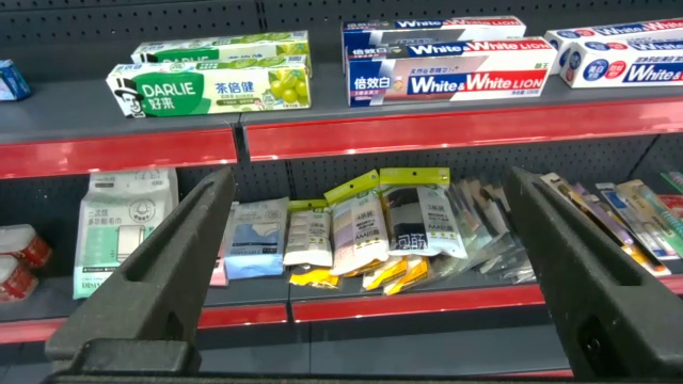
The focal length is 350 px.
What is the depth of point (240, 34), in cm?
59.5
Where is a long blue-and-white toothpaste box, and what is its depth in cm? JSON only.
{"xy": [605, 63], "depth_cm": 40.3}
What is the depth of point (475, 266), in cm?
70.7
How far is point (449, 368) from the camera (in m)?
0.920
